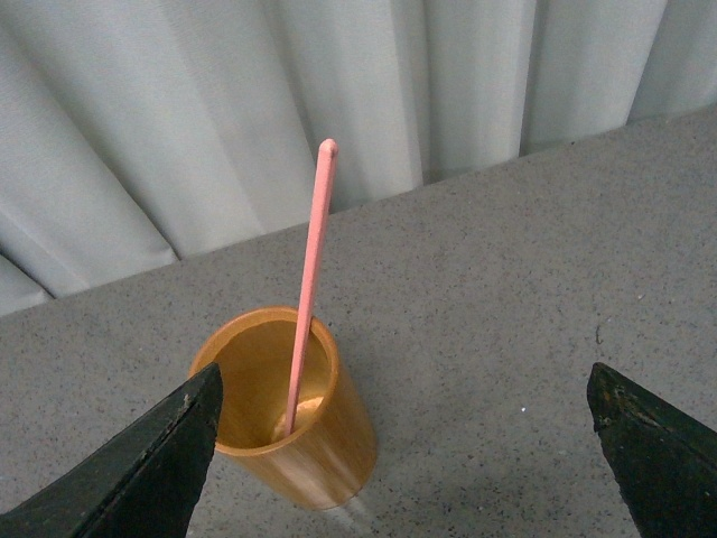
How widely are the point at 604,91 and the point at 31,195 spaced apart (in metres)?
0.548

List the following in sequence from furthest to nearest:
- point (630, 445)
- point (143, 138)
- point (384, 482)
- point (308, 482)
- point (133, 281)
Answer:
point (133, 281) > point (143, 138) > point (384, 482) > point (308, 482) > point (630, 445)

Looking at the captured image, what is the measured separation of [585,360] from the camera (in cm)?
33.0

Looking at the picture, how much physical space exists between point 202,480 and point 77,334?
1.379 ft

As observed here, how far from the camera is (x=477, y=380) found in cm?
33.5

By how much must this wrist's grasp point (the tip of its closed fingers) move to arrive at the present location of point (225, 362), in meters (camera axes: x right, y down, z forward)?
(-0.082, 0.027, 0.148)

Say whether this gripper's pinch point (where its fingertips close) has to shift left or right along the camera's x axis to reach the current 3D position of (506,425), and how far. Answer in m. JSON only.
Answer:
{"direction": "right", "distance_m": 0.096}

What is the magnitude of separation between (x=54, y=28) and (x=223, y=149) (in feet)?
0.459

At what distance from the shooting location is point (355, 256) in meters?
0.434

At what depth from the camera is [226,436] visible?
0.234 metres

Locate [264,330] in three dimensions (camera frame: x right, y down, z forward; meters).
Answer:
(-0.053, 0.032, 0.253)

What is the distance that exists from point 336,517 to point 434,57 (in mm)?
406

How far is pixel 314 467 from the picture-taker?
0.232m

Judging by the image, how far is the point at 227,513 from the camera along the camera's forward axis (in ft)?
1.006

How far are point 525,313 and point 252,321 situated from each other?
227 millimetres

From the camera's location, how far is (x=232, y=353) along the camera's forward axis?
0.823ft

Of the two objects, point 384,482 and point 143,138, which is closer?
point 384,482

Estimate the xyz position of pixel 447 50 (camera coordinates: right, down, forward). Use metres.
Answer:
(0.085, -0.214, 0.424)

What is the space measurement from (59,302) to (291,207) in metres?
0.263

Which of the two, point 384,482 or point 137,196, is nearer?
point 384,482

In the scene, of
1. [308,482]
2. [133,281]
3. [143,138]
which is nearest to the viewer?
[308,482]

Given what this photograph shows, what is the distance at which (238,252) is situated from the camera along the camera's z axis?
1.515ft

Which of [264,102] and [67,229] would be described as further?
[67,229]

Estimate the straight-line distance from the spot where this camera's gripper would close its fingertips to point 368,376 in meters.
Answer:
0.259

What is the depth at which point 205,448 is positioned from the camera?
3.55 inches

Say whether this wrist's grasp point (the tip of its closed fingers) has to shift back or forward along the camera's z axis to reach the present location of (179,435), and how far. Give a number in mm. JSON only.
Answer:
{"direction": "back", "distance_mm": 21}

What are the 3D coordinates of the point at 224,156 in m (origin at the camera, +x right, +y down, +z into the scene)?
(-0.119, -0.104, 0.393)
